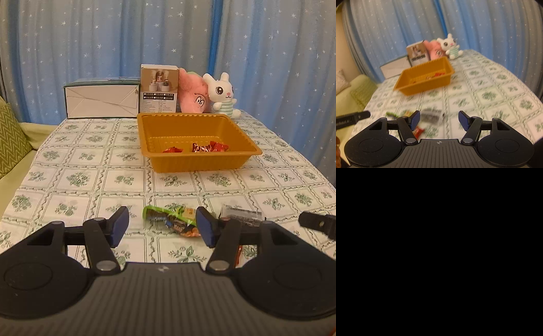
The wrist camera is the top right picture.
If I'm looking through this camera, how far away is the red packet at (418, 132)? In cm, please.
24.0 cm
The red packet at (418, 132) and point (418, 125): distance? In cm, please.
4.0 cm
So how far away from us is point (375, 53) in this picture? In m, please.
1.090 m
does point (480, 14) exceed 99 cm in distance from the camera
nope
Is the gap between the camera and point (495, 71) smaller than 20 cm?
nope
